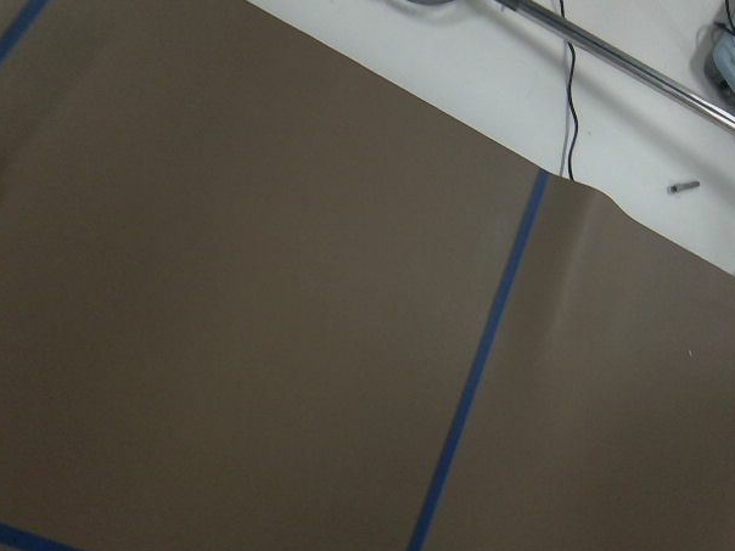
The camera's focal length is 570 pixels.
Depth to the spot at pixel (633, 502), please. about 17.9 inches
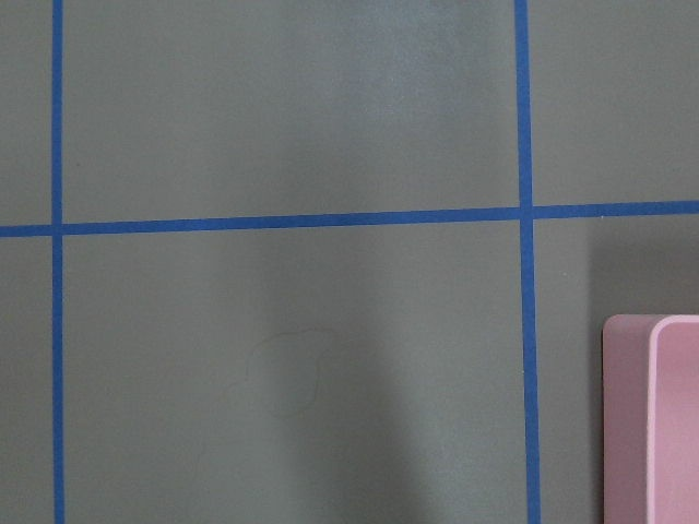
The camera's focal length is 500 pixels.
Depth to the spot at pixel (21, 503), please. about 17.6 inches
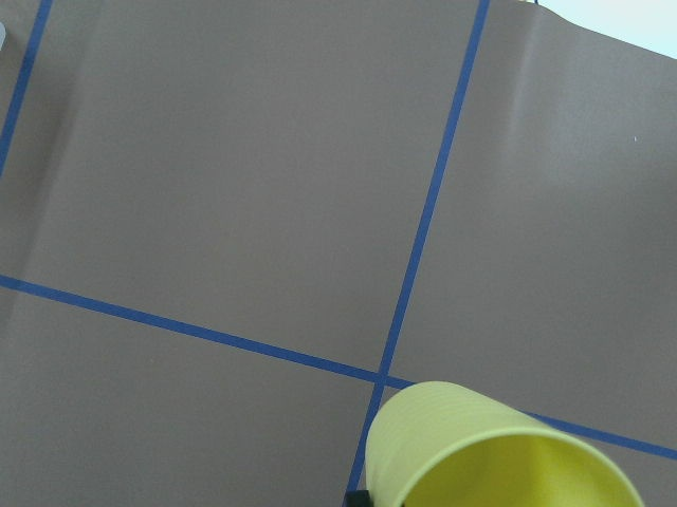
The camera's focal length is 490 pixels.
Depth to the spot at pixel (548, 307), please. about 19.7 inches
